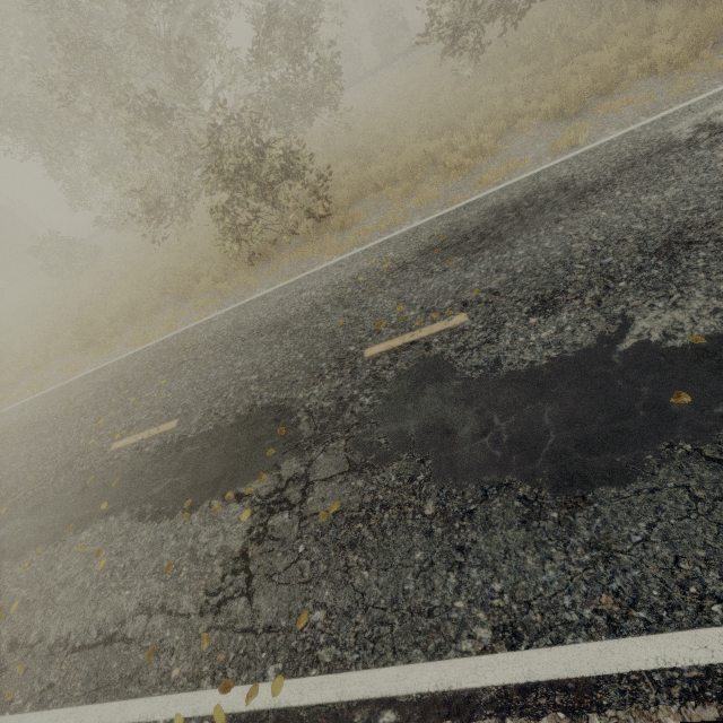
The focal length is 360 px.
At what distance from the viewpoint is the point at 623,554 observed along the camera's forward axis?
2.68 metres

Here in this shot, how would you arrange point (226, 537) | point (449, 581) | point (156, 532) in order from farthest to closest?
point (156, 532) > point (226, 537) > point (449, 581)

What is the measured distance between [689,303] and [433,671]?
13.7ft

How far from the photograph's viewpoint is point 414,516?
3488mm

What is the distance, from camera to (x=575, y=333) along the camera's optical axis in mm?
4039

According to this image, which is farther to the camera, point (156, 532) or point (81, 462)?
point (81, 462)

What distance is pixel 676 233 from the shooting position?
438cm

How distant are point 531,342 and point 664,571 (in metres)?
2.38

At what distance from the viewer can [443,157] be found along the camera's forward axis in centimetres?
950

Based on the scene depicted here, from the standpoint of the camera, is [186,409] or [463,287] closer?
[463,287]

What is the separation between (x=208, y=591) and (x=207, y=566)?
272 mm

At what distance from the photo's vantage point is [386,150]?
12.1m

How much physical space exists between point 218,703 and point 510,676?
8.29ft

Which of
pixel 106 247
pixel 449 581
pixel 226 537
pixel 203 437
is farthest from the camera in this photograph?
pixel 106 247

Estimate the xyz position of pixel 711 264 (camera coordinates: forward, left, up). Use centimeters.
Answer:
(389, -376, 104)

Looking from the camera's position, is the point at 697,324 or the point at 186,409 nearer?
the point at 697,324

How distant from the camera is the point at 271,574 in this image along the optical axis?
372 centimetres

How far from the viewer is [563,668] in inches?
96.3

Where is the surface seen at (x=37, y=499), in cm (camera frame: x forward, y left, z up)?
(650, 582, -249)

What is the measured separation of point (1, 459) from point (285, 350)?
7.69 m

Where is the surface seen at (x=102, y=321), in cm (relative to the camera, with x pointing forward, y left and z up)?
(1220, 875, 135)

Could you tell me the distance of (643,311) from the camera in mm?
3869

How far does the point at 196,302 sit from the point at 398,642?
10.2 meters
